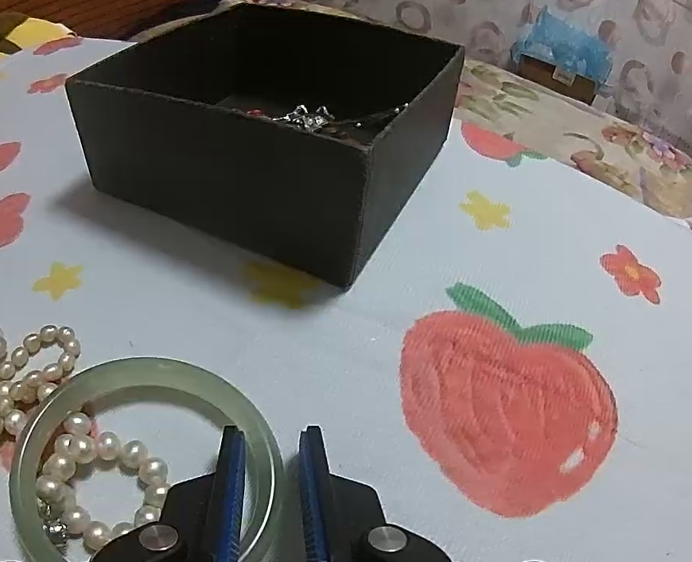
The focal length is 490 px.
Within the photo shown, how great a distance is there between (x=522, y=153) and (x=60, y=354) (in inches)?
9.87

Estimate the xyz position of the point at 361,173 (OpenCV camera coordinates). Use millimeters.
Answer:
(5, -30, 136)

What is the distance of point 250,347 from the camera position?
0.492 ft

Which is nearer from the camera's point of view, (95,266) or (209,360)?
(209,360)

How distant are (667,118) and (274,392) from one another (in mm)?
2102

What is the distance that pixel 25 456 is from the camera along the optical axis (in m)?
0.104

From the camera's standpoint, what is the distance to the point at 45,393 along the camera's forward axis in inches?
4.81

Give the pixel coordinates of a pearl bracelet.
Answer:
[100, 488]

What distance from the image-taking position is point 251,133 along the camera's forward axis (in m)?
0.142

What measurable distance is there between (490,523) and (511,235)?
12.7 cm

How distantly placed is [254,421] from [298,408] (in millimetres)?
14

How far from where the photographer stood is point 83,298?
15.6cm

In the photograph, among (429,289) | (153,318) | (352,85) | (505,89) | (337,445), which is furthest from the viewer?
(505,89)

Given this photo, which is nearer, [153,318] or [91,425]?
[91,425]

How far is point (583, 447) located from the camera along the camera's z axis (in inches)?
5.42

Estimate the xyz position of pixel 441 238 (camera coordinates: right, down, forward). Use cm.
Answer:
(3.9, -1.8, 19.9)

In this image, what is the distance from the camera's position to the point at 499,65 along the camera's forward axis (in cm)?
183.1

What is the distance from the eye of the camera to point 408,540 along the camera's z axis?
7.8 cm

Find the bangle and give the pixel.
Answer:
[132,373]
